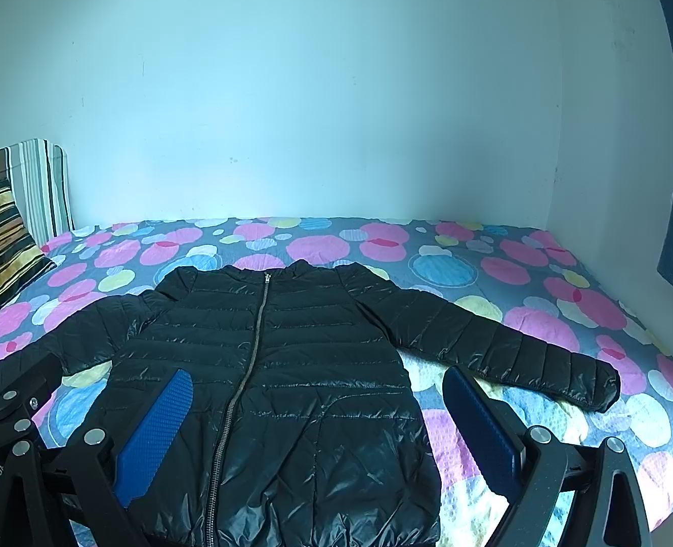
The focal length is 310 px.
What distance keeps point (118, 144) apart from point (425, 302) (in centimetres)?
110.1

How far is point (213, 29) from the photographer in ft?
2.242

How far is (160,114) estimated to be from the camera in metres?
0.803

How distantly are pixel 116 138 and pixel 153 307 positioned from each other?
79.1 centimetres

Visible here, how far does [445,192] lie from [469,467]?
0.842 m

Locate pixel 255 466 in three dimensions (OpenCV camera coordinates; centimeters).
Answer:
(-7.0, 17.2, 23.3)

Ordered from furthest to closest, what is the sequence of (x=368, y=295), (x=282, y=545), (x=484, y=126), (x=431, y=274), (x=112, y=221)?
(x=112, y=221), (x=484, y=126), (x=431, y=274), (x=368, y=295), (x=282, y=545)

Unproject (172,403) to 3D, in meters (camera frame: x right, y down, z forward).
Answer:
(-0.056, 0.044, 0.090)

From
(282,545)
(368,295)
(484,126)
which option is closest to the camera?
(282,545)

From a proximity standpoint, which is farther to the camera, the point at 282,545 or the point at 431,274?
the point at 431,274

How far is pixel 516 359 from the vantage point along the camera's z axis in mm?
395

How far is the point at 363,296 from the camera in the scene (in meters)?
0.539

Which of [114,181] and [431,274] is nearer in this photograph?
[431,274]

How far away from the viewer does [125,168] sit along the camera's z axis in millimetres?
878

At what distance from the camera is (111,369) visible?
1.118 feet

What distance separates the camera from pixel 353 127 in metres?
0.849

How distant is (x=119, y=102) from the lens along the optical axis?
2.508ft

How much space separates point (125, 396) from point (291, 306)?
0.993ft

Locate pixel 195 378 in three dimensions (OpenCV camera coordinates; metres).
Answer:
(-0.170, 0.127, 0.334)

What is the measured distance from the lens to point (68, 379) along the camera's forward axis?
12.83 inches

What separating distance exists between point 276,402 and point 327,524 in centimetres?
15.0

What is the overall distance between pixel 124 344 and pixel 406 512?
16.88 inches

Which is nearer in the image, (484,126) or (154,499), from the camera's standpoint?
(154,499)
